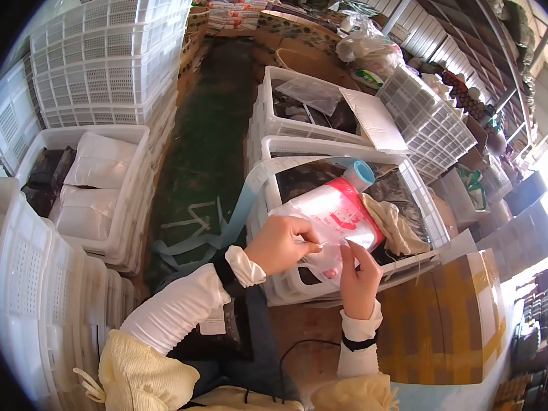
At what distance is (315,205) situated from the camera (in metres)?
0.422

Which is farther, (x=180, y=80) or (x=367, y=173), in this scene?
(x=180, y=80)

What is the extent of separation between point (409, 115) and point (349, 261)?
90.3 cm

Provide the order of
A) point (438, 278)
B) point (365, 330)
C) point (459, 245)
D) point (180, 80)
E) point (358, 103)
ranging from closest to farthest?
point (365, 330), point (438, 278), point (459, 245), point (358, 103), point (180, 80)

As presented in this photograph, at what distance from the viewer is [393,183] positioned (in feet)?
2.113

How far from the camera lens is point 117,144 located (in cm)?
50.9

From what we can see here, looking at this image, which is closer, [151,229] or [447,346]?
[447,346]

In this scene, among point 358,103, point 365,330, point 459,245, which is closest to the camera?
point 365,330

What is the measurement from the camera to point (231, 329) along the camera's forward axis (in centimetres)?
35.0

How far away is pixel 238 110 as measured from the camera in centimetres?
150.9

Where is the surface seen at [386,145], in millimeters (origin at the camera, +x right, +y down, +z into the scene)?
(420, -233, 694)

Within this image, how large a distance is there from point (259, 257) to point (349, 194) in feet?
1.116

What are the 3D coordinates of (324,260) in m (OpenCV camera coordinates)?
(0.086, 0.094, 0.344)

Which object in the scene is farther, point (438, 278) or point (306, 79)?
point (306, 79)

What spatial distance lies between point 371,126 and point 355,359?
0.740 meters

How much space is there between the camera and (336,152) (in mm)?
629

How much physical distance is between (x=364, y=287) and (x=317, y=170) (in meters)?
0.371

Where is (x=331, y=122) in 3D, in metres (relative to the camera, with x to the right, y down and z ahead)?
(0.207, -0.306, 0.707)

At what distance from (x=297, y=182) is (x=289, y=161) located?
6.3 cm

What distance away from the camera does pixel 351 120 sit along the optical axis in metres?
0.697

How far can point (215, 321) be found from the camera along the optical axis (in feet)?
1.131

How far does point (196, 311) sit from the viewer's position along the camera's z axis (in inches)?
9.07

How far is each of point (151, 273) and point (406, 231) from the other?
90.0 cm
